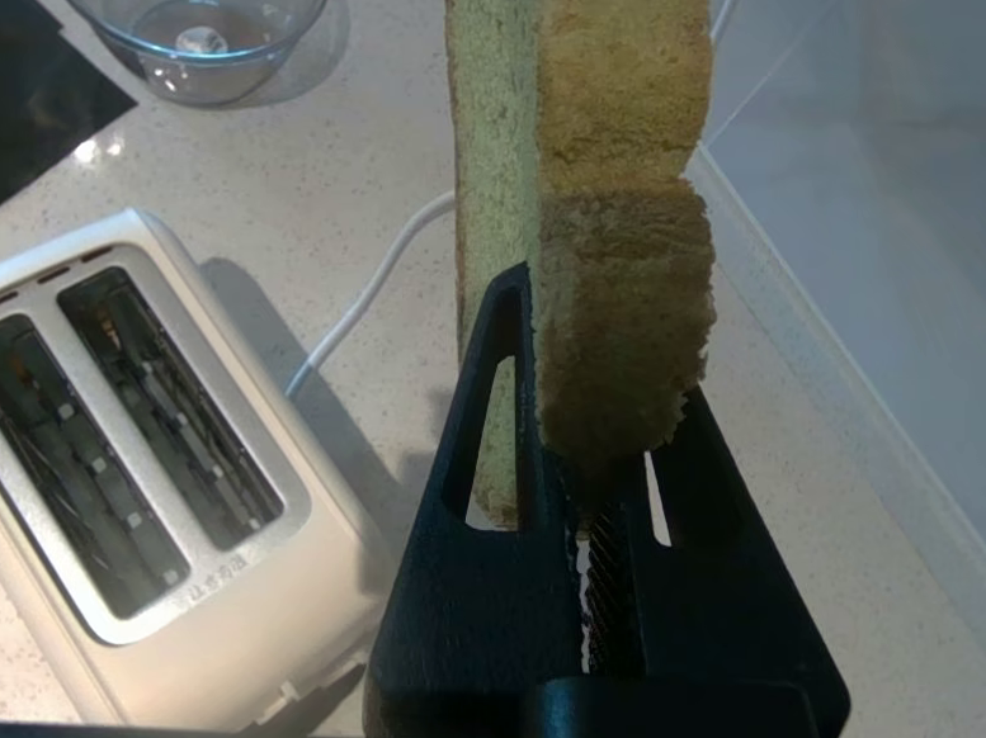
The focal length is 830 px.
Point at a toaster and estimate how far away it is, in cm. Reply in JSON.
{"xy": [116, 443], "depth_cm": 32.7}
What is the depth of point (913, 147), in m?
0.51
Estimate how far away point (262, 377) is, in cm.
35.1
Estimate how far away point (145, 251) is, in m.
0.36
